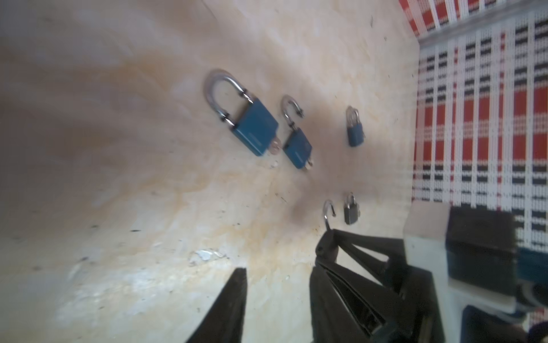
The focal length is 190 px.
Query: In image pixel coordinates, with x growing rightward, does the silver shackle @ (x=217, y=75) have a larger x value than the dark grey padlock @ (x=352, y=213)?
Result: no
Query: To touch the dark grey padlock @ (x=352, y=213) and then the silver shackle, should the gripper travel to the left or right?
Result: left
Query: Considering only the silver shackle and the dark grey padlock @ (x=352, y=213), is the dark grey padlock @ (x=352, y=213) in the background or the foreground?
Result: the background
Query: Ranked by vertical place in the image, with rank 1 nearest the top edge, which of the silver shackle or the dark grey padlock @ (x=352, y=213) has the higher-numbered rank?
Result: the dark grey padlock
Query: Cropping away the lower part of the picture bit by bit, which of the dark grey padlock @ (x=352, y=213) or the blue padlock @ (x=255, y=127) is the last to remain?
Result: the blue padlock
